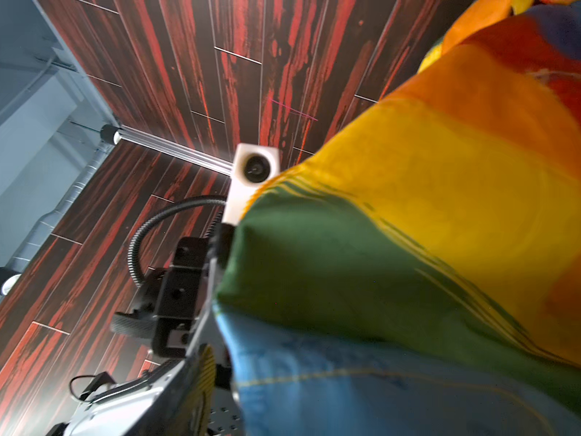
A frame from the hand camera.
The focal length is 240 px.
which nearer the surface at (320, 111) or the surface at (150, 170) = The surface at (320, 111)
which nearer the surface at (215, 35) or the surface at (55, 266) = The surface at (215, 35)
which nearer the surface at (55, 247) or the surface at (273, 43) = The surface at (273, 43)
Euclidean distance the surface at (215, 35) to the surface at (55, 266) = 80.4 centimeters
range to the surface at (190, 226) = 86.9 centimeters
3D dist the surface at (55, 247) to the surface at (320, 111) = 91.7 centimeters
3D dist the surface at (150, 170) to the surface at (273, 43) = 67.9 centimeters
